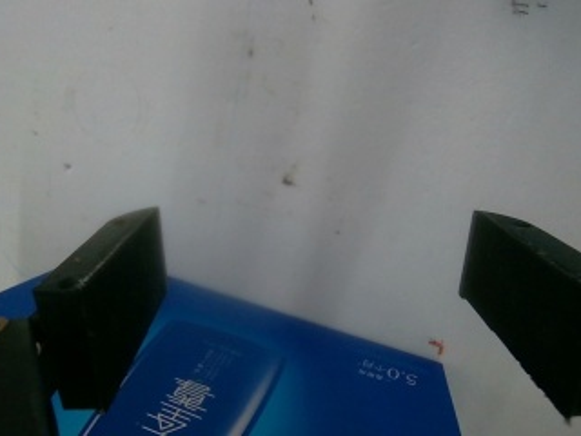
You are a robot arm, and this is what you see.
Question: From the camera's point of view, is the box seen at (271, 382) or pixel (62, 157) farther away?
(A) the box seen at (271, 382)
(B) pixel (62, 157)
Answer: (B) pixel (62, 157)

Question: Length of the straight line joining pixel (376, 246) and the box seen at (271, 382)?
(A) 10 centimeters
(B) 20 centimeters
(C) 5 centimeters
(D) 2 centimeters
Answer: (A) 10 centimeters

Question: What's the camera depth reading for pixel (291, 22)?
(A) 40 centimeters
(B) 139 centimeters
(C) 21 centimeters
(D) 75 centimeters
Answer: (C) 21 centimeters

